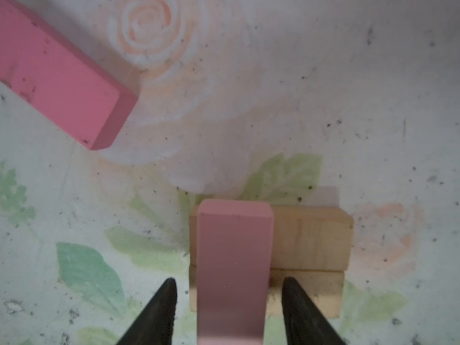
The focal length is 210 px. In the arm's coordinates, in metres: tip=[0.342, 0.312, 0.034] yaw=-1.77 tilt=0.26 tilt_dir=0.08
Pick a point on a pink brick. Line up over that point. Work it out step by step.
Pink brick: at (16, 47)
Where the gripper would land: (227, 290)
Gap right in the image ≈ -0.085 m
Gap up in the image ≈ 0.098 m
Image right, in the arm's axes = (cos(yaw), sin(yaw)) = (cos(-1.77), sin(-1.77)) = (-0.198, -0.980)
Image up, in the arm's axes = (-sin(yaw), cos(yaw)) = (0.980, -0.198)
Move = gap right × image right + gap up × image up = -0.085 × (-0.198, -0.980) + 0.098 × (0.980, -0.198) = (0.113, 0.064) m
Goal = tip + move = (0.342, 0.312) + (0.113, 0.064) = (0.455, 0.376) m
Length of the move = √(0.113² + 0.064²) = 0.130 m
Already lined up (within 0.02 m)? 0.130 ≥ 0.02, so no
